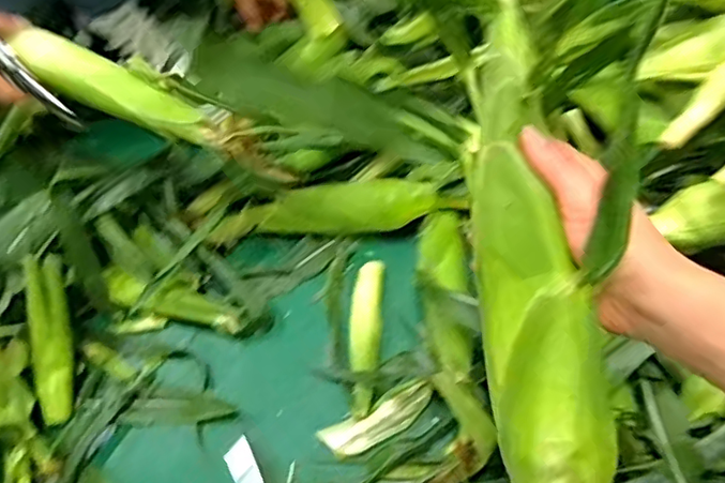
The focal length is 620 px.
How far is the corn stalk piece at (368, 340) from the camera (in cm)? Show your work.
Endpoints: (369, 261), (358, 418)
True span ≈ 19.3 cm
Span in pixels = √((369 - 358)² + (418 - 261)²) = 157 px
Distance = focal length × true span / span in pixels = 620 × 19.3 / 157 = 76.2 cm
